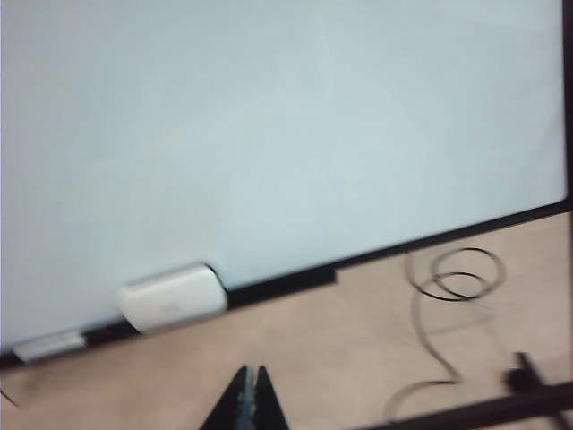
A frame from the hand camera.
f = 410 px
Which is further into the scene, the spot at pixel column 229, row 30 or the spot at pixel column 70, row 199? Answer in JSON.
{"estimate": "spot at pixel column 70, row 199"}

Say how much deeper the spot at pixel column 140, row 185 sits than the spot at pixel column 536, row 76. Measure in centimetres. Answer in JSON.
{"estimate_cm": 6.1}

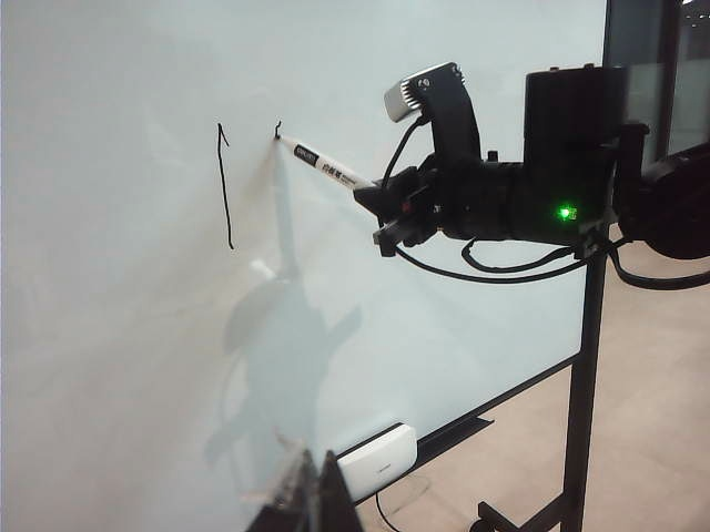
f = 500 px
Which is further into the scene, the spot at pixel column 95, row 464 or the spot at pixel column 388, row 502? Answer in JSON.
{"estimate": "spot at pixel column 388, row 502"}

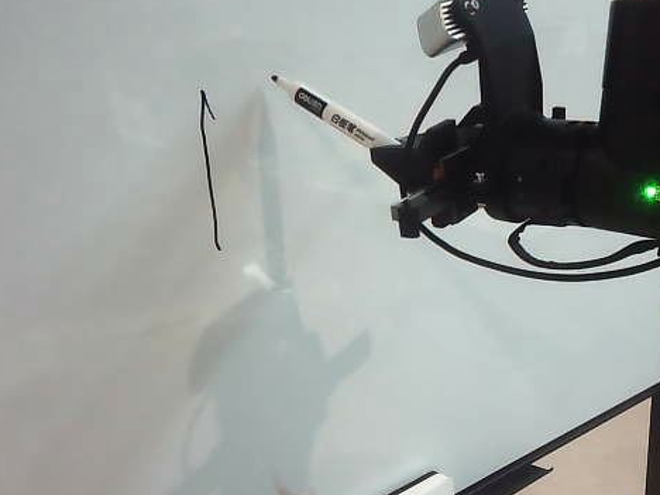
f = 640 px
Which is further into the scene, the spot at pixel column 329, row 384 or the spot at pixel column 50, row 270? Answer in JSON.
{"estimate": "spot at pixel column 329, row 384"}

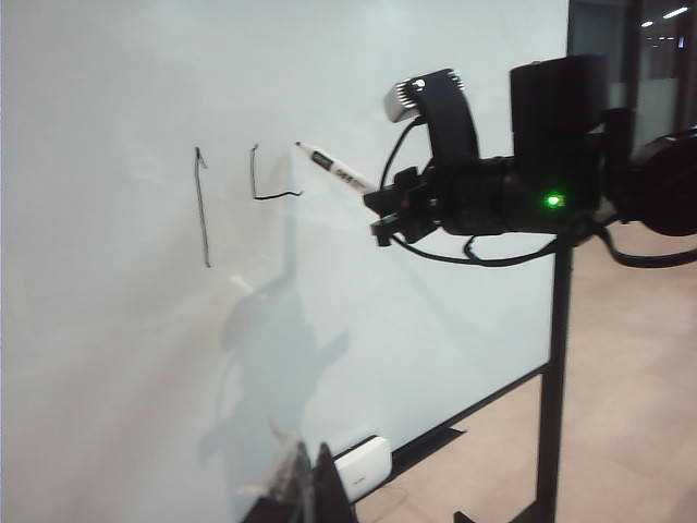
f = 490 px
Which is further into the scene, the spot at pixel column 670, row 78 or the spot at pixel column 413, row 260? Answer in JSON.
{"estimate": "spot at pixel column 670, row 78"}

